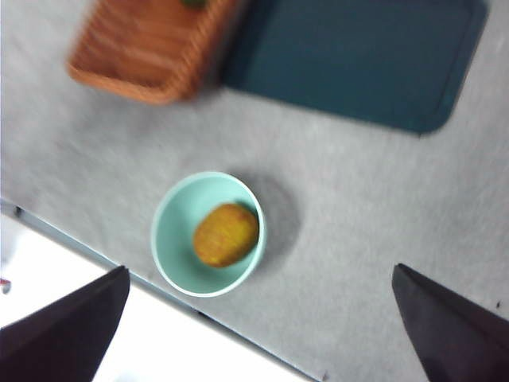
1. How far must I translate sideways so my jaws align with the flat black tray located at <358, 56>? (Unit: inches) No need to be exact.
right by 4 in
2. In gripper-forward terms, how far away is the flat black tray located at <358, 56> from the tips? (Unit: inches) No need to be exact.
around 12 in
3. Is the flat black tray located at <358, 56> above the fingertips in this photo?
yes
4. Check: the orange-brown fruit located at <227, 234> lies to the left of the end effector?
yes
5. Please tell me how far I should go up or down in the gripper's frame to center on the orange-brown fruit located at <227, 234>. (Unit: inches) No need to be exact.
down by 4 in
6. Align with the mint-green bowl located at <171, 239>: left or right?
left
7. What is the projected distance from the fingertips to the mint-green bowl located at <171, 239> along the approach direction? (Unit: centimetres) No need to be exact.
around 23 cm
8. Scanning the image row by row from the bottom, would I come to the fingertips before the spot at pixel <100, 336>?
no
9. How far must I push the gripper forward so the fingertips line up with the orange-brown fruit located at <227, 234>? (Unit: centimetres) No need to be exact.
around 21 cm
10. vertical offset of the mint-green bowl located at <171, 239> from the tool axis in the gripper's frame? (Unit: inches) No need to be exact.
down by 4 in
